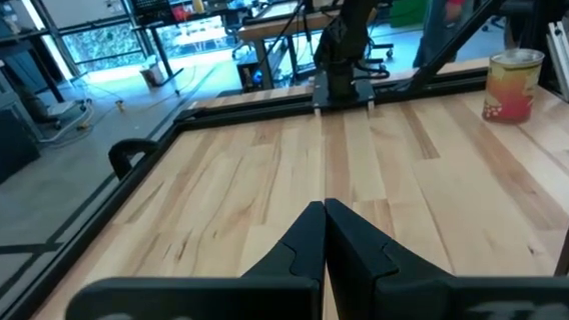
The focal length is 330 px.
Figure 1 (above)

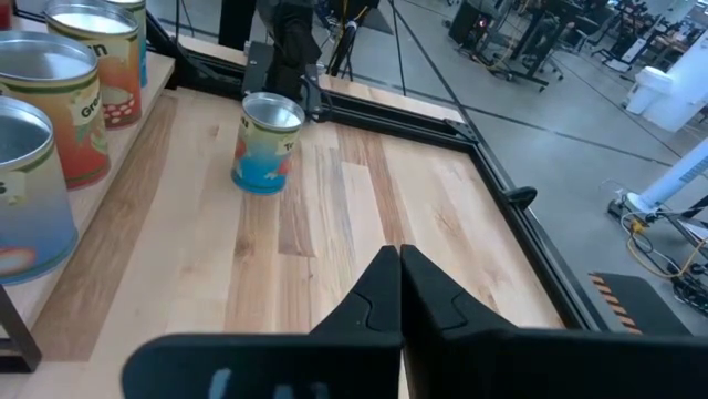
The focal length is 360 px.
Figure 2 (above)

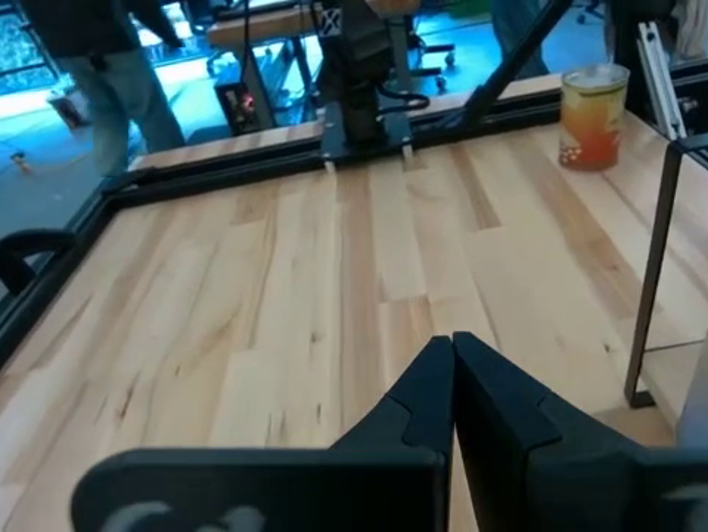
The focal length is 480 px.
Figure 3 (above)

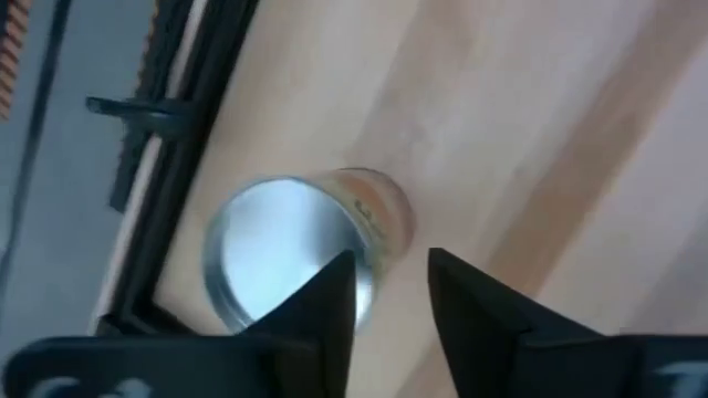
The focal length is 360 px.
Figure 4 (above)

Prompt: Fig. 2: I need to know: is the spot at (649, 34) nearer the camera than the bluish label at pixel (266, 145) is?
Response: No.

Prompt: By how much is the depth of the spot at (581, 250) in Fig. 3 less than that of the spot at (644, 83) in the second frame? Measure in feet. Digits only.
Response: 14.1

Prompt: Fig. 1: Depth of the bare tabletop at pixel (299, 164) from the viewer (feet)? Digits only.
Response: 1.7

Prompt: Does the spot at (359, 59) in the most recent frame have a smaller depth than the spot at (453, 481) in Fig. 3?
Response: Yes.

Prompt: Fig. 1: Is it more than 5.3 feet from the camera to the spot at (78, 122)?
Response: Yes.

